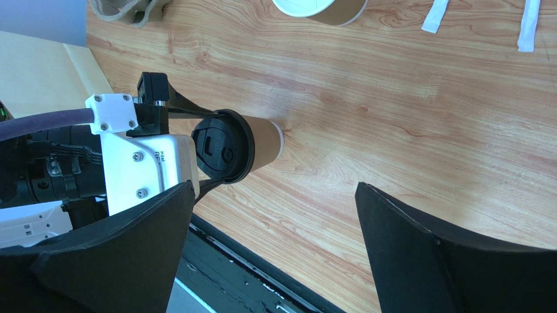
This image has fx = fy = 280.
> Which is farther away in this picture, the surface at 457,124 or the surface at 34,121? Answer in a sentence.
Of the two, the surface at 457,124 and the surface at 34,121, the farther is the surface at 457,124.
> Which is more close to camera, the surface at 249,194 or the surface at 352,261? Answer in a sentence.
Of the surface at 249,194 and the surface at 352,261, the lower depth value goes to the surface at 352,261.
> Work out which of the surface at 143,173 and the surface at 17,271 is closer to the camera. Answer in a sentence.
Of the surface at 143,173 and the surface at 17,271, the camera is closer to the surface at 17,271.
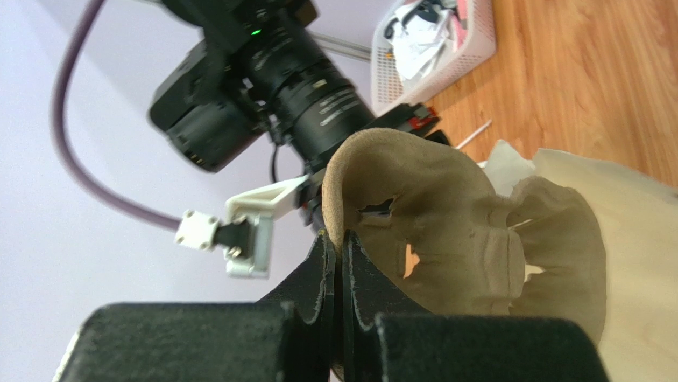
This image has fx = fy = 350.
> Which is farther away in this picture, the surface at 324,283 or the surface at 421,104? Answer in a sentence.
Of the two, the surface at 324,283 and the surface at 421,104, the farther is the surface at 421,104.
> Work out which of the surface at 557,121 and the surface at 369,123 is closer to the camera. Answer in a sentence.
Of the surface at 557,121 and the surface at 369,123, the camera is closer to the surface at 369,123.
